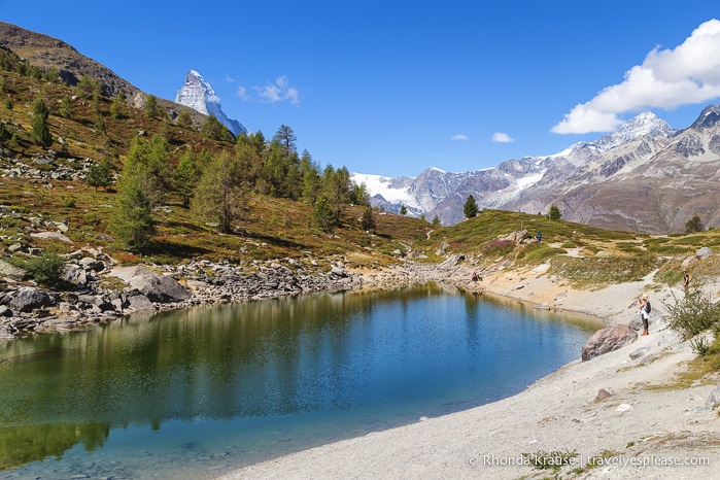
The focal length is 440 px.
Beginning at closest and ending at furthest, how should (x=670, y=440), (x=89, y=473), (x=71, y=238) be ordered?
(x=670, y=440), (x=89, y=473), (x=71, y=238)

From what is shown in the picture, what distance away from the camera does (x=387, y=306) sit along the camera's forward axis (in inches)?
2943

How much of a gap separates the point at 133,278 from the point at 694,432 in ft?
239

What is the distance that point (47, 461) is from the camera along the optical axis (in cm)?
2189

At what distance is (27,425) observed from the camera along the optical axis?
1038 inches

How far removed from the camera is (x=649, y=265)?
67.3 meters

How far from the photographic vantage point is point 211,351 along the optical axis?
4375cm

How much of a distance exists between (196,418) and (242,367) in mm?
11078

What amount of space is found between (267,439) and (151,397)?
11.9 meters

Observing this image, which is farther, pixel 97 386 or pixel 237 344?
pixel 237 344

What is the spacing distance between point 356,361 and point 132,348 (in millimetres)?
23294

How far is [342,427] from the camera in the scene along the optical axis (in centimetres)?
2594

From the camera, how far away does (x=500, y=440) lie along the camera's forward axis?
56.7 ft

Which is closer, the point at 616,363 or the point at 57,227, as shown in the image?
the point at 616,363

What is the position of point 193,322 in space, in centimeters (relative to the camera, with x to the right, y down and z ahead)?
(-2216, 1101, 5781)

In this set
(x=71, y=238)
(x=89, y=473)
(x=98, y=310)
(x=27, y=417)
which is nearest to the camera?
(x=89, y=473)

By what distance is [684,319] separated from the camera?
25.0 meters

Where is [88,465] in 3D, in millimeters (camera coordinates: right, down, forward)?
(-13506, 11178, 21625)

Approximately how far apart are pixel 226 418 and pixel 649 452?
2344cm

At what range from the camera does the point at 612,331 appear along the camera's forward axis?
117ft

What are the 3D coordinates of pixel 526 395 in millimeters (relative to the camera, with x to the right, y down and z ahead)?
(10270, 9541, 26797)

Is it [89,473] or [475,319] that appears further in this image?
[475,319]

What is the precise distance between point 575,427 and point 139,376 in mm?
33115
